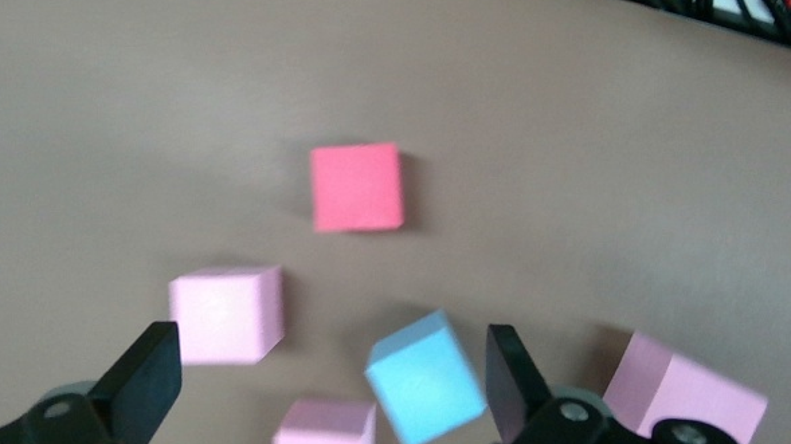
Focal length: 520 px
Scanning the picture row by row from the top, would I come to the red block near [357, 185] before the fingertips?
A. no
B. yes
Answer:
B
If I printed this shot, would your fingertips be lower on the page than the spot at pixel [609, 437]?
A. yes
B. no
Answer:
B
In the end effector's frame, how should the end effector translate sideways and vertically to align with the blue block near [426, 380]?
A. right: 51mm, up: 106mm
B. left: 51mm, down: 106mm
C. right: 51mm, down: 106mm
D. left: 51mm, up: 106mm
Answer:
C
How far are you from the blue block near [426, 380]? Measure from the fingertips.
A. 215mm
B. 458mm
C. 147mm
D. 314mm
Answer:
A
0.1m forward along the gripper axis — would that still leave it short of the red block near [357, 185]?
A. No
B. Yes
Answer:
B
